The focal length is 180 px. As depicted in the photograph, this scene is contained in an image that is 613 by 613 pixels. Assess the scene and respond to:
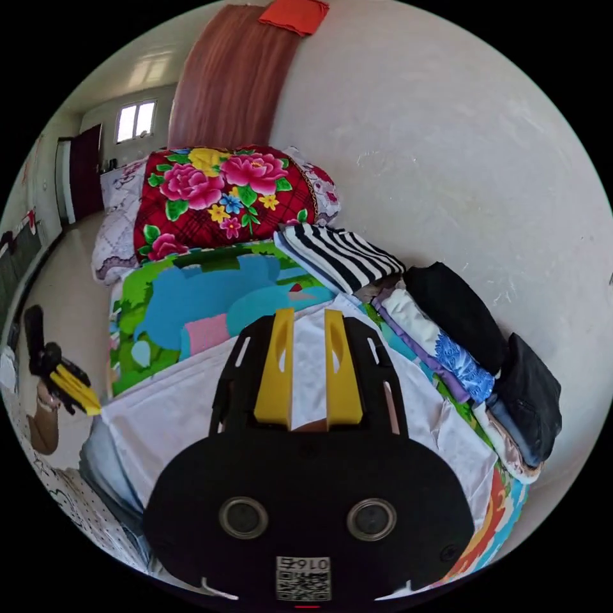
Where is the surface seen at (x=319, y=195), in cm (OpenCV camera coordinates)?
(4.9, -53.3, 72.8)

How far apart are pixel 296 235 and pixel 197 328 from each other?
44.5cm

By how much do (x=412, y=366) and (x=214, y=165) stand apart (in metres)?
1.02

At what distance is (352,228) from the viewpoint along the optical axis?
0.88 m

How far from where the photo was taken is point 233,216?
55.2cm

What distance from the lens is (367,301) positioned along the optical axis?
0.51m

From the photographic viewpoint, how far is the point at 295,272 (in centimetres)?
57.8

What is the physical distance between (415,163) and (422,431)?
3.014 ft

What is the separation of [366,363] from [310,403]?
262 mm

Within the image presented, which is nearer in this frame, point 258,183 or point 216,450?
point 216,450

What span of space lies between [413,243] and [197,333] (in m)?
0.85

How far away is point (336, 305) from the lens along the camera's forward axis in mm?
495

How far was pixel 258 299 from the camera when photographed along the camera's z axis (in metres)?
0.46

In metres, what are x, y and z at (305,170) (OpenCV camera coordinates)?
(-0.016, -0.666, 0.700)

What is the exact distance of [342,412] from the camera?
0.06 metres

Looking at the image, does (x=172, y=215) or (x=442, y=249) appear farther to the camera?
(x=442, y=249)

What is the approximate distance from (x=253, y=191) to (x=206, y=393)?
692mm

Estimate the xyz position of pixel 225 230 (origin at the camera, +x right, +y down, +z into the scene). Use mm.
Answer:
(-286, -280, 544)

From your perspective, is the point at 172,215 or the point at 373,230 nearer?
the point at 172,215

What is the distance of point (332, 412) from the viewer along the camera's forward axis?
60 millimetres

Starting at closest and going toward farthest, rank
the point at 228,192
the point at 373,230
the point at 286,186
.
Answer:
the point at 228,192, the point at 286,186, the point at 373,230

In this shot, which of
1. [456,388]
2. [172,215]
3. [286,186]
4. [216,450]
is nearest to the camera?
[216,450]

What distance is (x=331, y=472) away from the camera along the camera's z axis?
39 mm
